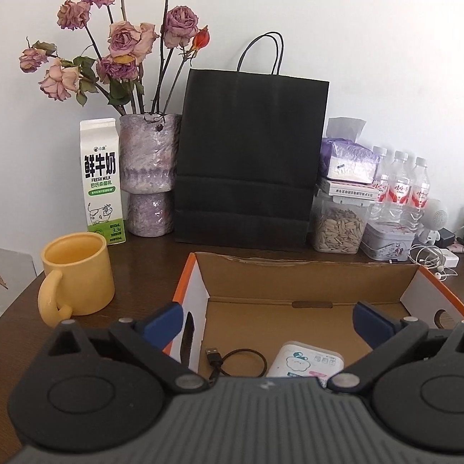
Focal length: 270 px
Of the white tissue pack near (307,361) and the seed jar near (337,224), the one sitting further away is the seed jar.
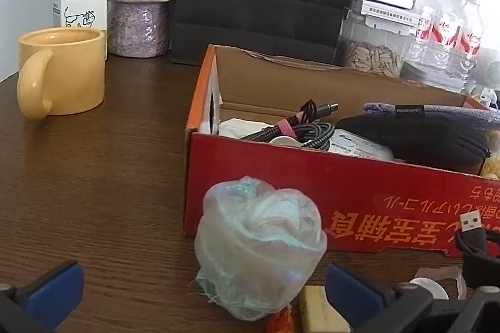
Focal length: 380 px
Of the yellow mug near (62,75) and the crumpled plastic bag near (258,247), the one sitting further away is the yellow mug.
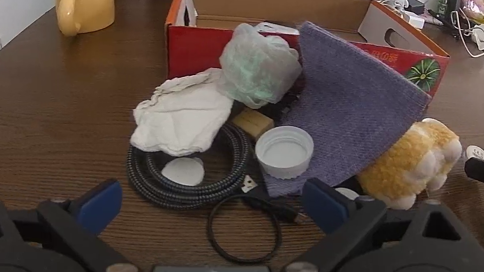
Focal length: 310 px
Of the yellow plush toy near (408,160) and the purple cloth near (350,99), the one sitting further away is the purple cloth.
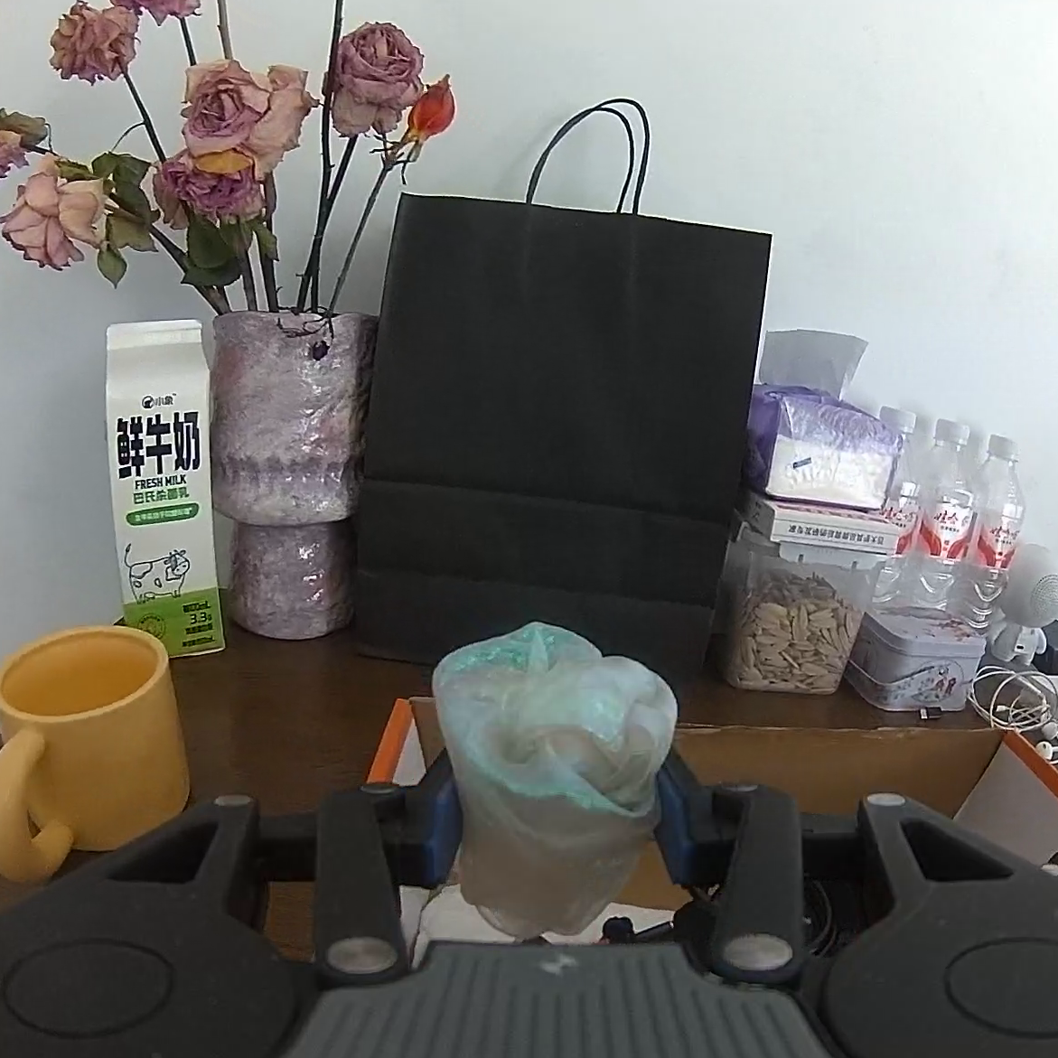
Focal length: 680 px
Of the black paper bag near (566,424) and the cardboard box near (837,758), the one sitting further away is the black paper bag.
